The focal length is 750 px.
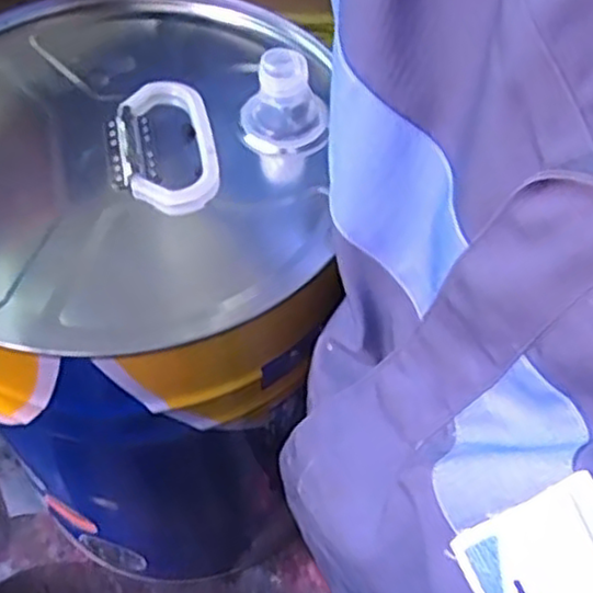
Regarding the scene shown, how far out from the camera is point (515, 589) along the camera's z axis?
0.208m

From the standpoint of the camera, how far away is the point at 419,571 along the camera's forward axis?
0.244 meters

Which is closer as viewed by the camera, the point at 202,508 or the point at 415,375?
the point at 415,375

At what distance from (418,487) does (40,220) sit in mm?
346

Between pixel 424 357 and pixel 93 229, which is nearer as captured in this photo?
pixel 424 357

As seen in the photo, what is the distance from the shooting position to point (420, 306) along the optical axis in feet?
0.951

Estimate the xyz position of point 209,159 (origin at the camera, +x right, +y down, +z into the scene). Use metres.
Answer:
(-0.043, -0.068, 0.373)

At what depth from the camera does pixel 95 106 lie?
1.314ft

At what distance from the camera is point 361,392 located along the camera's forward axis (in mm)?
301

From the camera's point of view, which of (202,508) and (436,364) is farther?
(202,508)

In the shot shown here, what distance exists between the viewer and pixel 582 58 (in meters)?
0.182

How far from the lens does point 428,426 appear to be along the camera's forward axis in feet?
0.907

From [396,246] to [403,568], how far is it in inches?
4.62

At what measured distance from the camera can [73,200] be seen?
36.8 centimetres

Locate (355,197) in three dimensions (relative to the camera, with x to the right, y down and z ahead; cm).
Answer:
(2.3, -3.8, 28.7)

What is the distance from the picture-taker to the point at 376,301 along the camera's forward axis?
12.04 inches

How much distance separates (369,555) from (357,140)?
0.150 meters

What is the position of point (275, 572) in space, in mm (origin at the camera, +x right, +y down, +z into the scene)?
(-16, 218, 584)

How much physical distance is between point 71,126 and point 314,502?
23.1 centimetres

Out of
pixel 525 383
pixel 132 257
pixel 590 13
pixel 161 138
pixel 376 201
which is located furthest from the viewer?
pixel 161 138

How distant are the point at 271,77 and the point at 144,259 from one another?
109 millimetres

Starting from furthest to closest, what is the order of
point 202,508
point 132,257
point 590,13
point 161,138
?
point 202,508, point 161,138, point 132,257, point 590,13

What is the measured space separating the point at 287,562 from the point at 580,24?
19.51 inches
